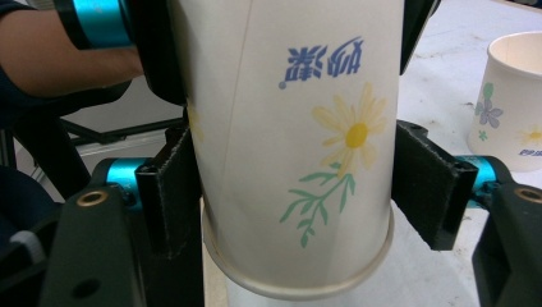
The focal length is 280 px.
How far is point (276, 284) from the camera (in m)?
0.09
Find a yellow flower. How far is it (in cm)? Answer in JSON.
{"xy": [354, 124], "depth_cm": 6.9}
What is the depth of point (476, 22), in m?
0.42
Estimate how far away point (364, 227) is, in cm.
8.3
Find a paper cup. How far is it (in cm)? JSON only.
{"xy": [292, 60], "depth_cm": 6.0}
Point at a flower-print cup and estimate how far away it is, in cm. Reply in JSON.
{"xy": [505, 136], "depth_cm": 19.5}
